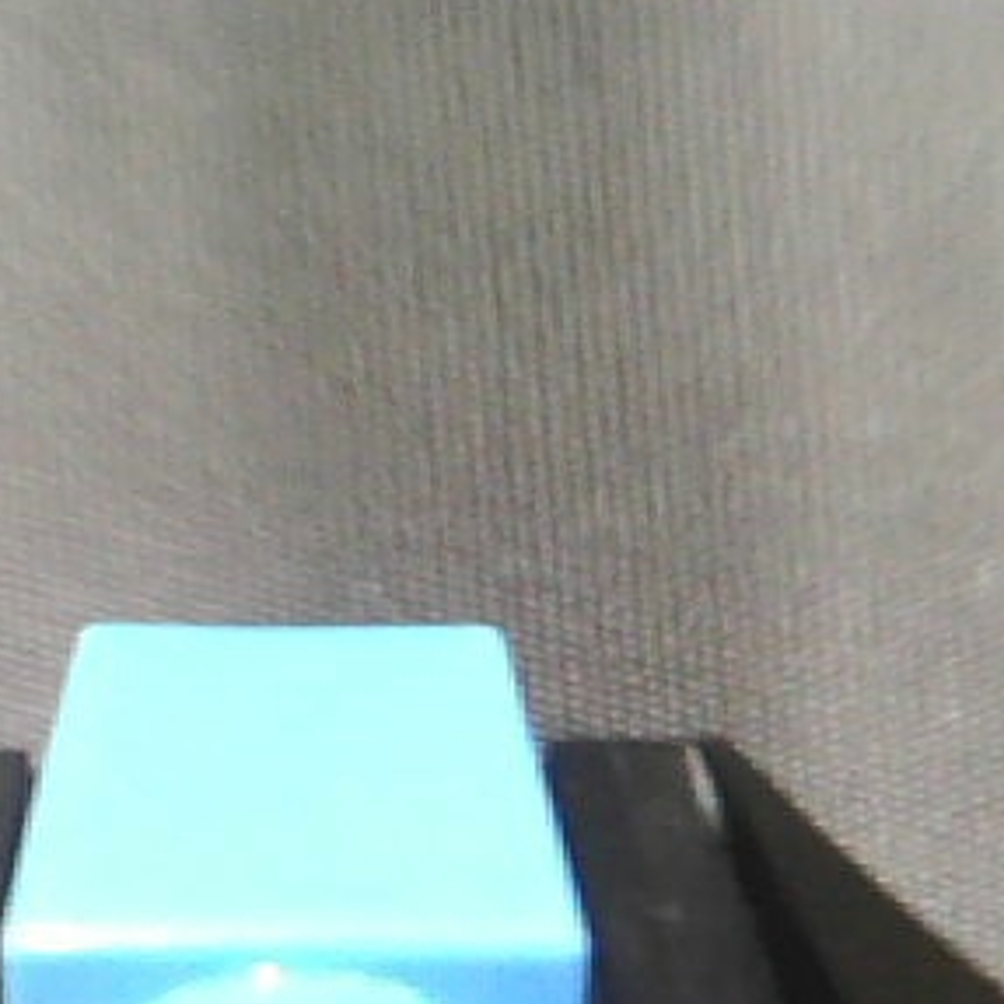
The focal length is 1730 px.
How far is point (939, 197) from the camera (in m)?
0.22
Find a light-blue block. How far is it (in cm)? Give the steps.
Location: (299, 949)
Edges: (1, 963), (585, 963)
Apparent size = 585 - 1 = 584 px
Real size ≈ 2.7 cm
Distance = focal length · real size / apparent size = 1730 · 2.7 / 584 = 8.0 cm
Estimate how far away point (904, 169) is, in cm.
21.6
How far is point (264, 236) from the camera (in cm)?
22.1
